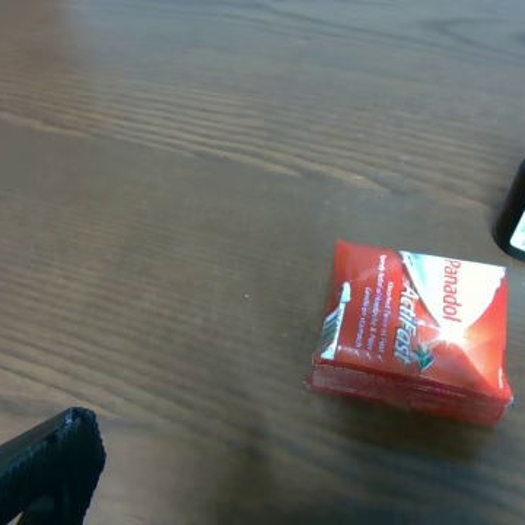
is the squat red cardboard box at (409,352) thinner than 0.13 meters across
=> Yep
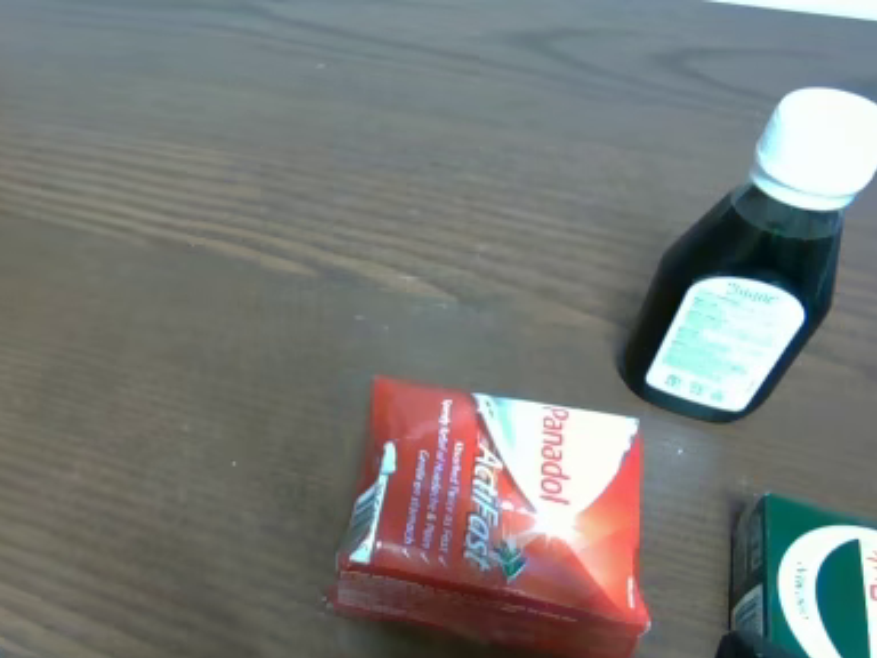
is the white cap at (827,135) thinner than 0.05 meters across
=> Yep
